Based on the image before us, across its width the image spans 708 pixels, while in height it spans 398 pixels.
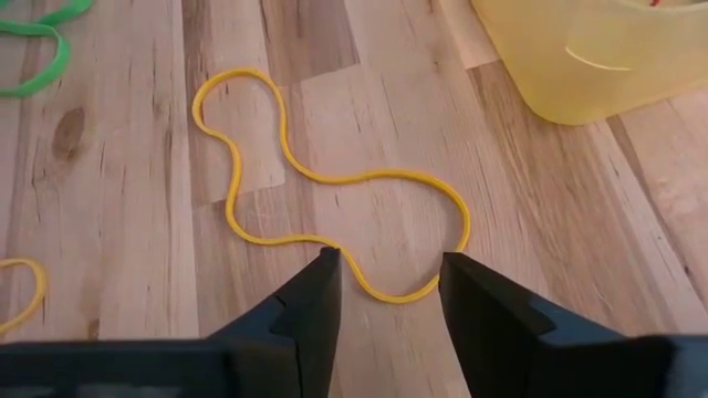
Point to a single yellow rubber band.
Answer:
(331,205)

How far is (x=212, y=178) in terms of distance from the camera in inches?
6.31

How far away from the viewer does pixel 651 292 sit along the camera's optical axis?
0.12 metres

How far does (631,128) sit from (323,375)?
144 millimetres

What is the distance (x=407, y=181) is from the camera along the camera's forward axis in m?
0.15

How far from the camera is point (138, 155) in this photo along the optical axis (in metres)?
0.17

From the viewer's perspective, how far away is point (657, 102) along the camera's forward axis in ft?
0.46

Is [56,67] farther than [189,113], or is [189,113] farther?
[56,67]

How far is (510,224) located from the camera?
0.13 meters

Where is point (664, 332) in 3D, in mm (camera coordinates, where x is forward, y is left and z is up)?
(116, -99, -42)

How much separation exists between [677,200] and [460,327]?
0.338 ft

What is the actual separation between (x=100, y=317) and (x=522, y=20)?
7.88 inches

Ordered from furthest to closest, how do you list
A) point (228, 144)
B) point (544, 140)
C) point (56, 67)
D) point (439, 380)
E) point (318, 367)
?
point (56, 67) → point (228, 144) → point (544, 140) → point (439, 380) → point (318, 367)

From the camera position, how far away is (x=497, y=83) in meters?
0.15

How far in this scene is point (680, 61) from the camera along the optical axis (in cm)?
10.2

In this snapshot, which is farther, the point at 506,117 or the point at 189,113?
the point at 189,113

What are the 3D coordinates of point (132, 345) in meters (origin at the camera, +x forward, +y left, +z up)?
(0.035, 0.023, -0.014)

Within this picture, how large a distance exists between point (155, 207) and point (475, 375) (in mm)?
147
